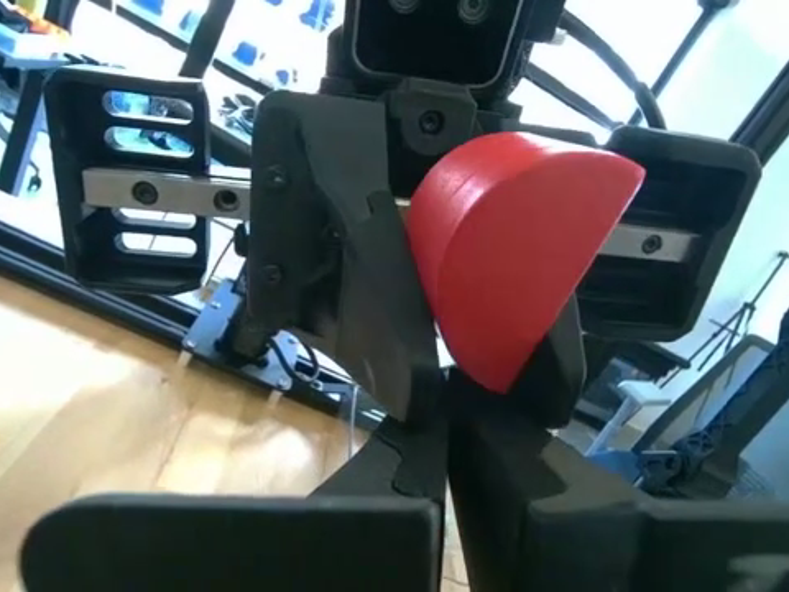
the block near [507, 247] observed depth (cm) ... 9
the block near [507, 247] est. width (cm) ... 4
